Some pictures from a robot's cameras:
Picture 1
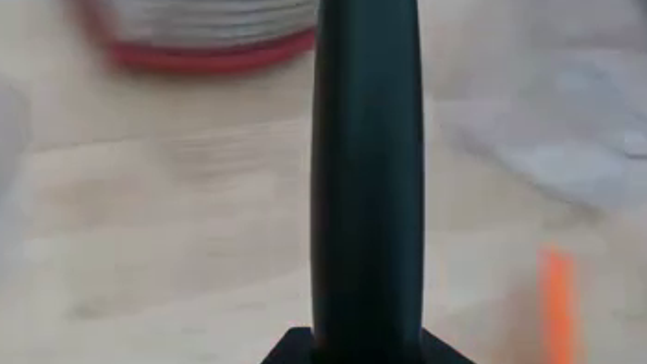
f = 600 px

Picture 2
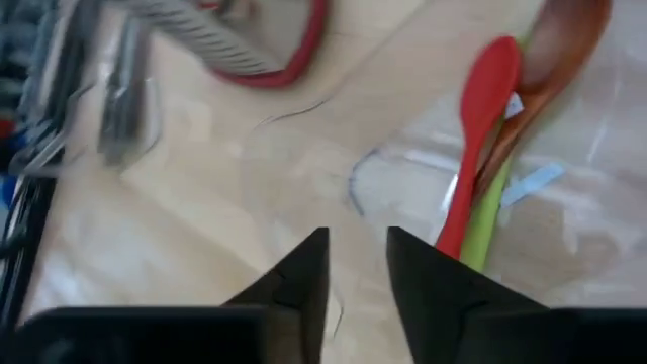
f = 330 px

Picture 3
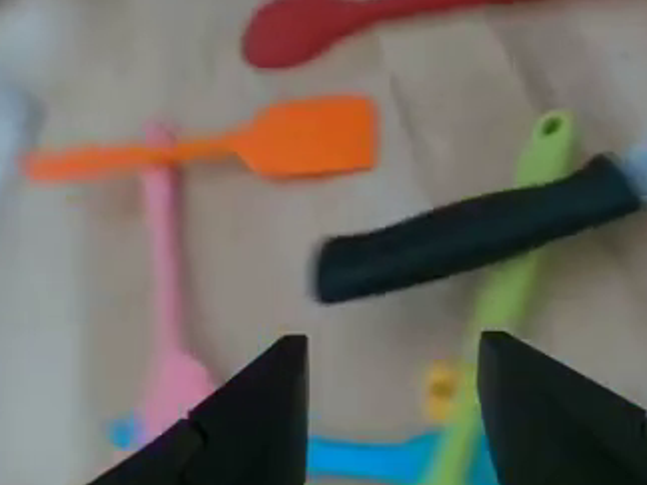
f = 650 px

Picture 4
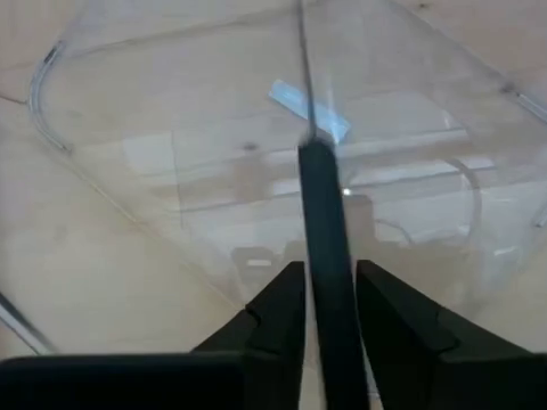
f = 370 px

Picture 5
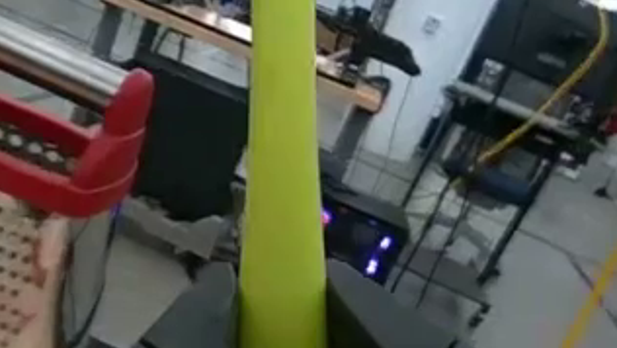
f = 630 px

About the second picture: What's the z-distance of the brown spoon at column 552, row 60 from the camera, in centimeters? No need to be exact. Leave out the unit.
18
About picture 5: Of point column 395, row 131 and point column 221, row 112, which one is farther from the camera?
point column 395, row 131
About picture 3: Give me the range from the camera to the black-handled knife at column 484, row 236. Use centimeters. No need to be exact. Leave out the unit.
19
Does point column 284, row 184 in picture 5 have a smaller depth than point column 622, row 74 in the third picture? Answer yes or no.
yes
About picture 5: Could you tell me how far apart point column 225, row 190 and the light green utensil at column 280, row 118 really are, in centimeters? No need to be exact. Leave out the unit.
222
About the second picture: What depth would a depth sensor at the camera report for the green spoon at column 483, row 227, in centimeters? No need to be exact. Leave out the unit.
21
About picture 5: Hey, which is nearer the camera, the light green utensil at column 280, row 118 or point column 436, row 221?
light green utensil at column 280, row 118
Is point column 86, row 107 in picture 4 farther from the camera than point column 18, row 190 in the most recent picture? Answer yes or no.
no
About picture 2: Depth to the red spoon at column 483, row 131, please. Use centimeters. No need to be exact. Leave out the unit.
20
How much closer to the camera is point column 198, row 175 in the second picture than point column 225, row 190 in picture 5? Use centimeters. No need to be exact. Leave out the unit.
190
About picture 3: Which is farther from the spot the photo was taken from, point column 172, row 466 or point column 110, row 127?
point column 110, row 127
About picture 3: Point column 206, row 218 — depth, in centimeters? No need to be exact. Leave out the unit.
30
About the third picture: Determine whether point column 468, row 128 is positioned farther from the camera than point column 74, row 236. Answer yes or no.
no
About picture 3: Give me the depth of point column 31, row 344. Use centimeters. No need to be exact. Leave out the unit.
33
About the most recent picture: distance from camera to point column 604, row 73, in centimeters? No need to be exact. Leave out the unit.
252
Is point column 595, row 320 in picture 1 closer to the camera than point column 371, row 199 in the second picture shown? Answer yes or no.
no
